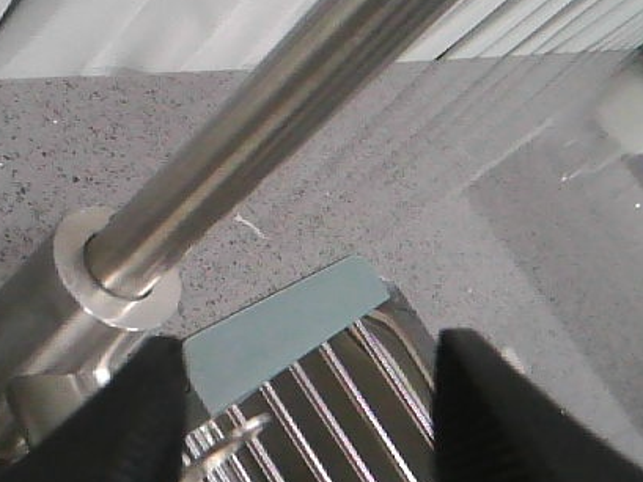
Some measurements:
Tell me the distance between the camera and pixel column 558, row 430.
(A) 3 centimeters
(B) 5 centimeters
(C) 10 centimeters
(D) 2 centimeters
-> C
I'd like the distance from the camera to pixel column 227, row 127.
(A) 20 centimeters
(B) 14 centimeters
-> A
dist pixel column 227, row 127 to pixel column 558, row 430?
(A) 27 centimeters
(B) 13 centimeters
(C) 6 centimeters
(D) 57 centimeters
-> B
What depth would a depth sensor at the camera report for pixel column 286, row 21?
(A) 78 centimeters
(B) 52 centimeters
-> B
